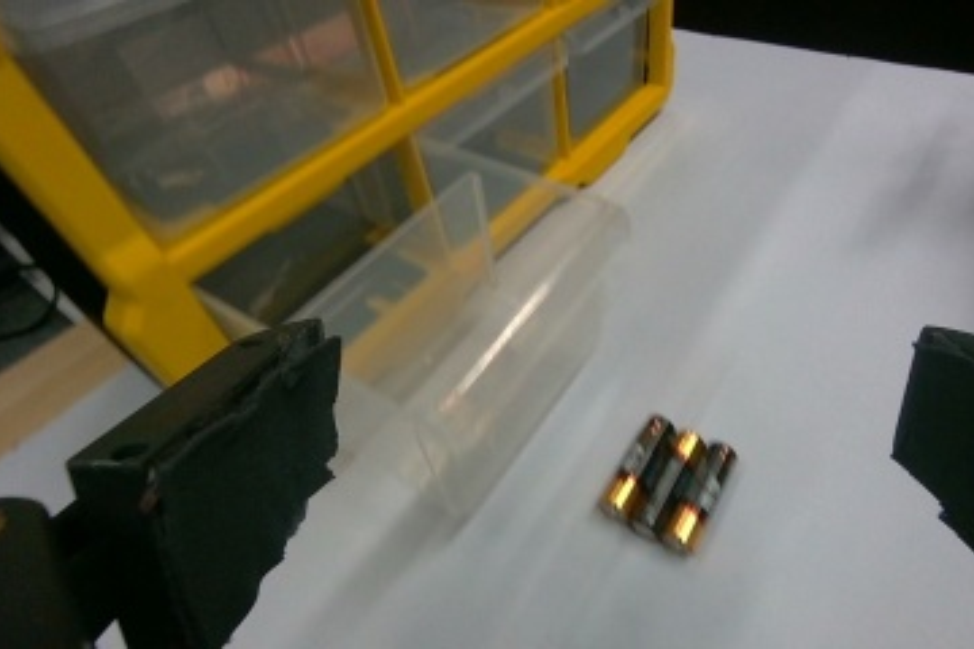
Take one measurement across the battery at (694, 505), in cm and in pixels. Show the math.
Actual span: about 5.0 cm
Edges: (673, 549), (725, 445)
Apparent span = sqrt((725 - 673)^2 + (549 - 445)^2) = 116 px
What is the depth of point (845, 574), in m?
0.227
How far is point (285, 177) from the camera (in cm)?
23.0
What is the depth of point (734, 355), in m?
0.304
